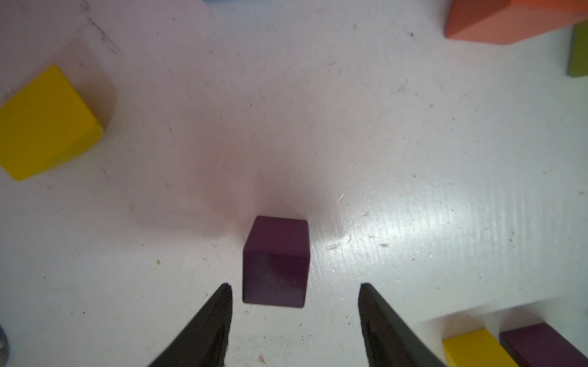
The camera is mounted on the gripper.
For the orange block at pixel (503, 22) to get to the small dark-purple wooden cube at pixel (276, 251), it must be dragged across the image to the left.
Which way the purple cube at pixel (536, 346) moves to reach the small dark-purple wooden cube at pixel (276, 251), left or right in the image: left.
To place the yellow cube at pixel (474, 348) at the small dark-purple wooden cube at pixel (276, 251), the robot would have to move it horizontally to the left in the image.
